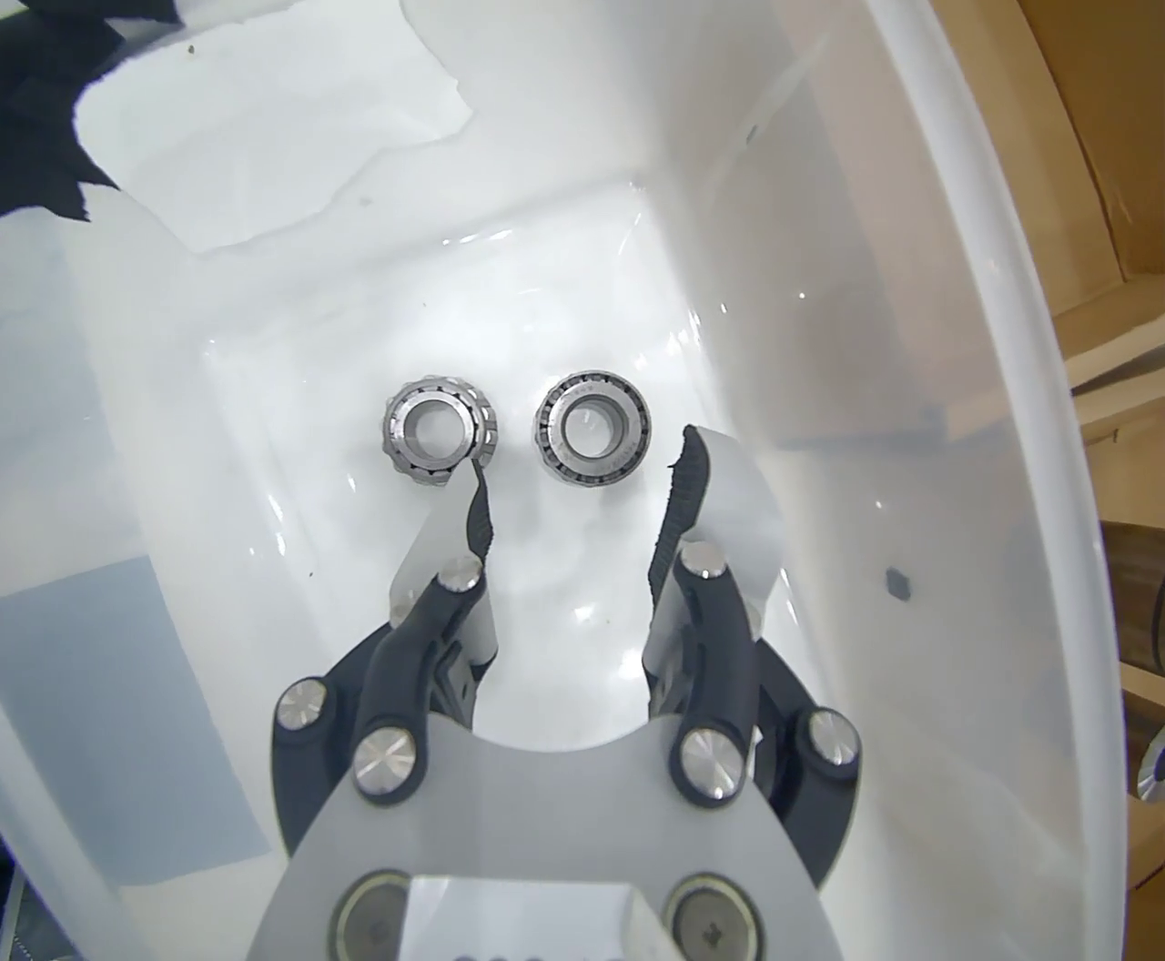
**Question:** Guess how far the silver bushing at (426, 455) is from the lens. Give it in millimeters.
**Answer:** 145

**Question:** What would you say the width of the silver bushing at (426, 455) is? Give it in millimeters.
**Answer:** 36

